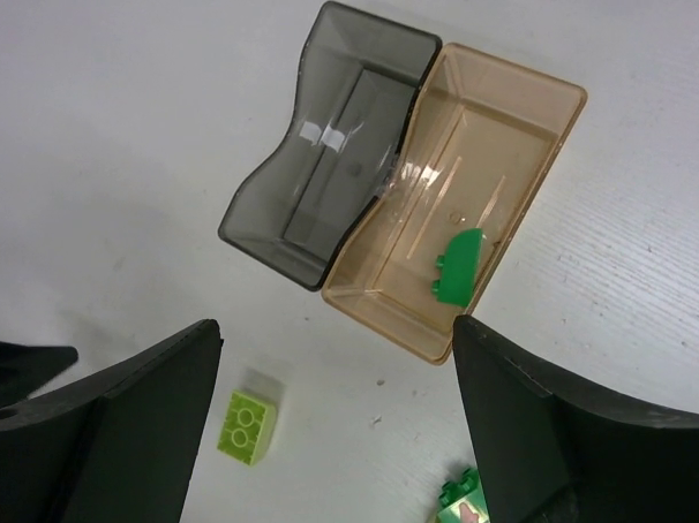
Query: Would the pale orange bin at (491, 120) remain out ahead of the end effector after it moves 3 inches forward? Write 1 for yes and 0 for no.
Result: 1
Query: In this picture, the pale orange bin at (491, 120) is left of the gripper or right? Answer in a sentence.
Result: In the photo, the pale orange bin at (491, 120) is found to the right of the gripper.
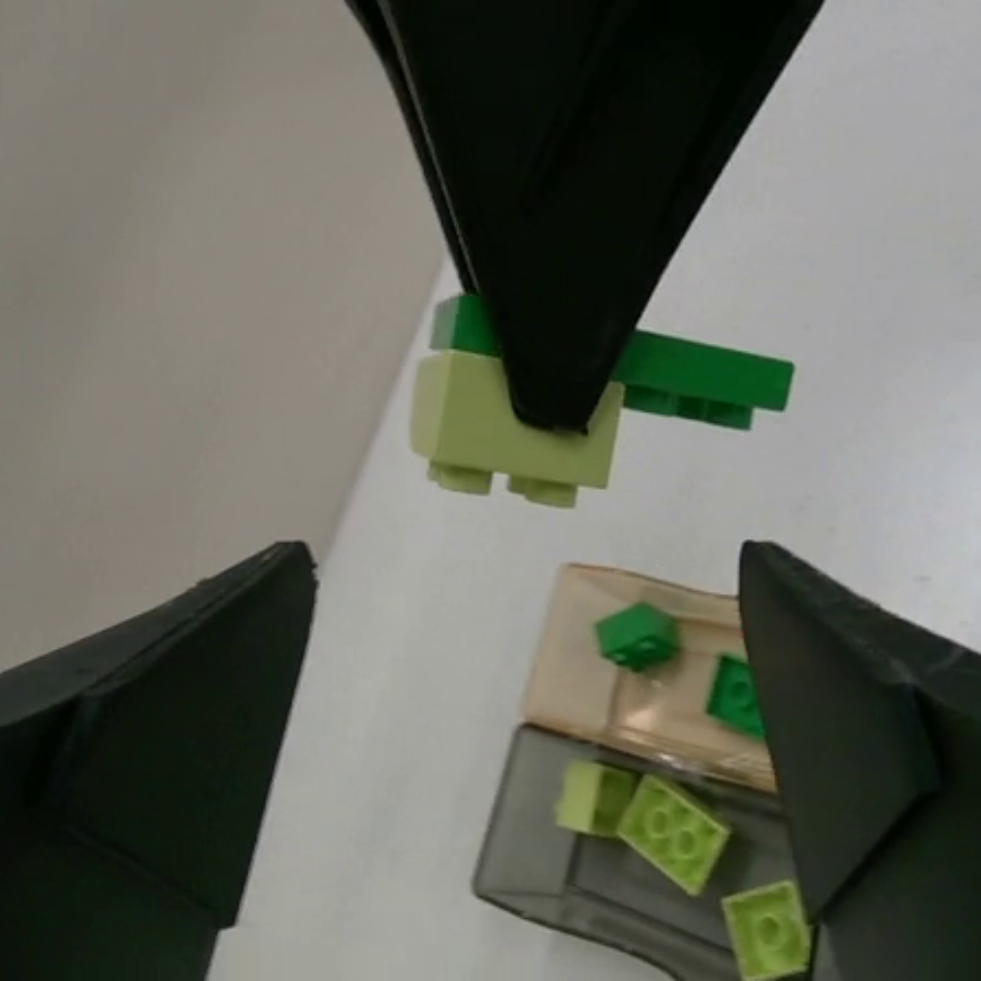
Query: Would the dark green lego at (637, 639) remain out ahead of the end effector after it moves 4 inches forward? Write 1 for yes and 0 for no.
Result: 1
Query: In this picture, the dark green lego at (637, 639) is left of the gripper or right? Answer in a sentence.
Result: In the photo, the dark green lego at (637, 639) is found to the right of the gripper.
